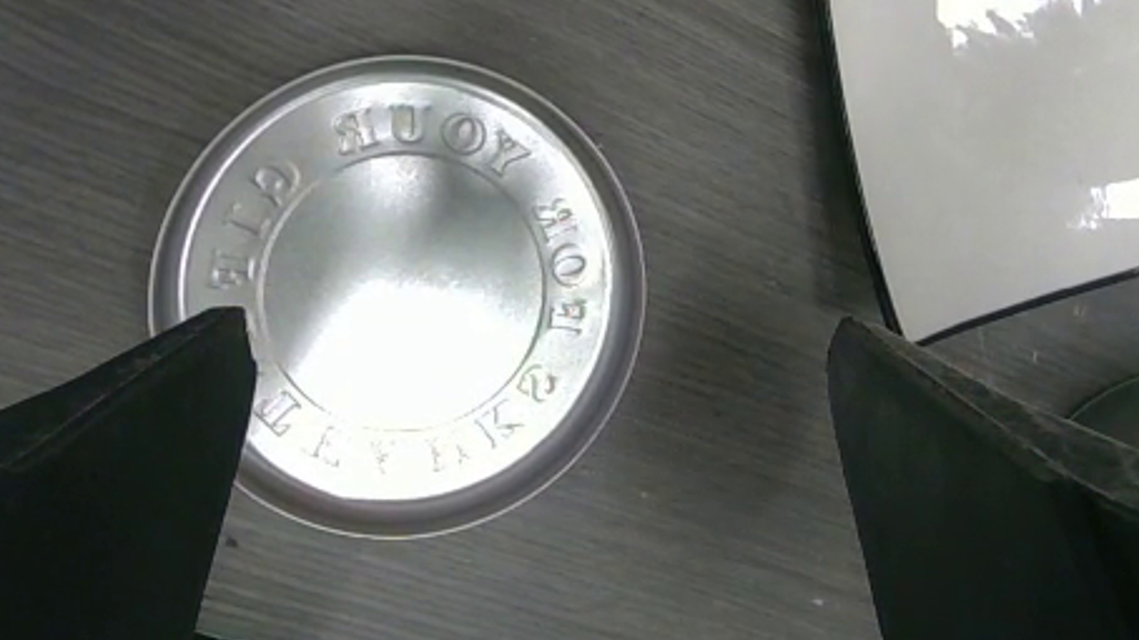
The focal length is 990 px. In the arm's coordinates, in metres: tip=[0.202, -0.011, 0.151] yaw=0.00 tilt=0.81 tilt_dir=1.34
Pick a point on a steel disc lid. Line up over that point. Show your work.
Steel disc lid: at (420, 237)
Spot straight below the gripper: (426, 234)
Error right in the image ≈ -0.002 m
Error up in the image ≈ 0.000 m
Image right, in the arm's axes = (cos(yaw), sin(yaw)) = (cos(0.00), sin(0.00)) = (1.000, 0.000)
Image up, in the arm's axes = (-sin(yaw), cos(yaw)) = (0.000, 1.000)
Move = error right × image right + error up × image up = -0.002 × (1.000, 0.000) + 0.000 × (0.000, 1.000) = (-0.002, 0.000) m
Goal = tip + move = (0.202, -0.011) + (-0.002, 0.000) = (0.200, -0.011) m
Length of the move = √((-0.002)² + 0.000²) = 0.002 m
Lined up before moving (within 0.02 m)? 0.002 < 0.02, so yes
